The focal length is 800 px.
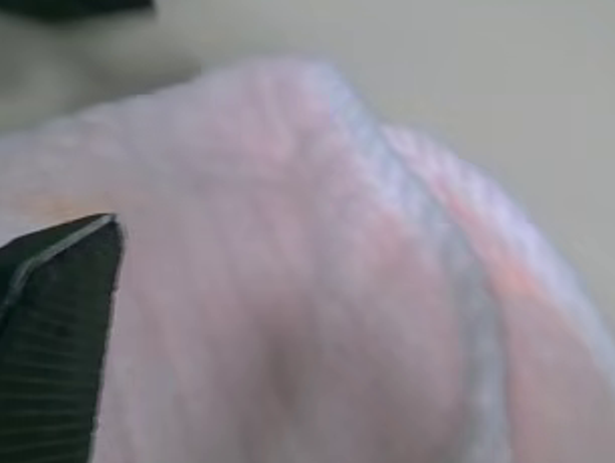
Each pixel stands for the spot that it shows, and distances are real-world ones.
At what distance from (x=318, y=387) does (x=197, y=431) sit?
0.031 m

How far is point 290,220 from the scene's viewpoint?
232mm

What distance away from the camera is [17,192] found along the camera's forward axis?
23.4 cm

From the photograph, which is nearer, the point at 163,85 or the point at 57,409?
the point at 57,409

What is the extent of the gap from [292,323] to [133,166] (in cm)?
7.5

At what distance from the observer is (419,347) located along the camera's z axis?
0.674ft

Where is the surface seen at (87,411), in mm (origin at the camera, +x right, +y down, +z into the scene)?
(-24, 20, 88)

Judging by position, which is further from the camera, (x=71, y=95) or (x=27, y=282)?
(x=71, y=95)

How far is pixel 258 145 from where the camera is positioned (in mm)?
253

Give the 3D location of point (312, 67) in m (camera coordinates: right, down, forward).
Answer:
(0.002, -0.060, 0.285)

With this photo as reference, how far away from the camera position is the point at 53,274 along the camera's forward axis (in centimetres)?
8.1

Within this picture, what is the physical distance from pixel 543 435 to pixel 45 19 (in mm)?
182

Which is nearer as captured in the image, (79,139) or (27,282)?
(27,282)

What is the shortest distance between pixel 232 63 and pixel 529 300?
0.442 ft

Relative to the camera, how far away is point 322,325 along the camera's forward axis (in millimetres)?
208

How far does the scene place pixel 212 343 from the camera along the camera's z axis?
7.94 inches

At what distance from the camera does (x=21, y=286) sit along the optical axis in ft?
0.243

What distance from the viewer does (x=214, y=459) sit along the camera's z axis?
180 millimetres

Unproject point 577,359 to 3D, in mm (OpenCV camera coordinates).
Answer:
(70, 33, 207)
